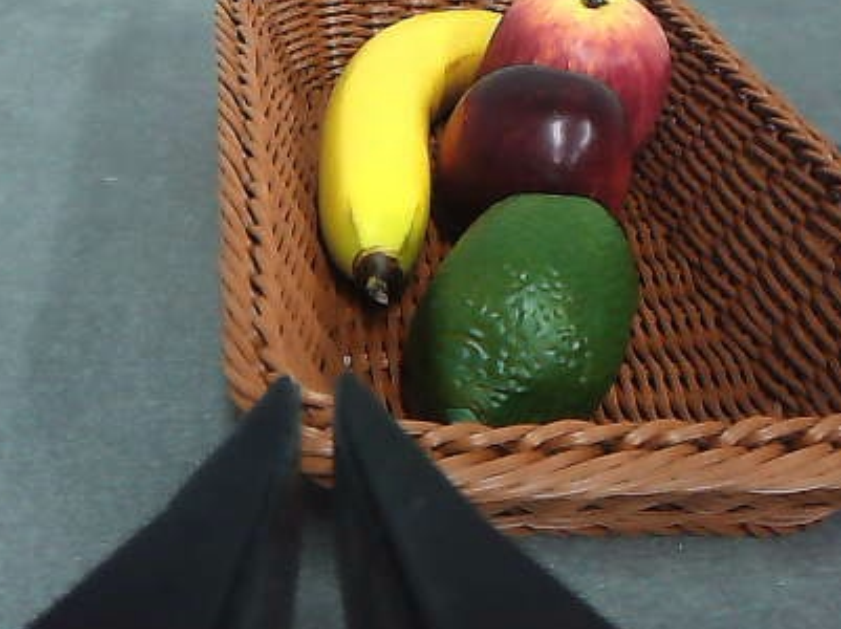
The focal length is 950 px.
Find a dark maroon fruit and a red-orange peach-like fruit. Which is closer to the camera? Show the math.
Dark maroon fruit: at (537, 139), depth ≈ 29.3 cm
Red-orange peach-like fruit: at (579, 34), depth ≈ 33.4 cm
Comparison: 29.3 < 33.4
Answer: dark maroon fruit
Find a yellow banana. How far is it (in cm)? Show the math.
Pixel: (384, 143)
Edges: (324, 119), (431, 156)
Size in the image = √((431 − 324)² + (156 − 119)²) = 113 px
Physical size ≈ 3.8 cm
Depth = focal length × physical size ÷ size in the image = 950 × 3.8 ÷ 113 = 31.9 cm
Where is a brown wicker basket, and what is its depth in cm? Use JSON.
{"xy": [263, 217], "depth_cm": 24.4}
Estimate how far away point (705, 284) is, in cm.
31.7
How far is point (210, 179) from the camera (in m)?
0.371
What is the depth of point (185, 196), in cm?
36.0
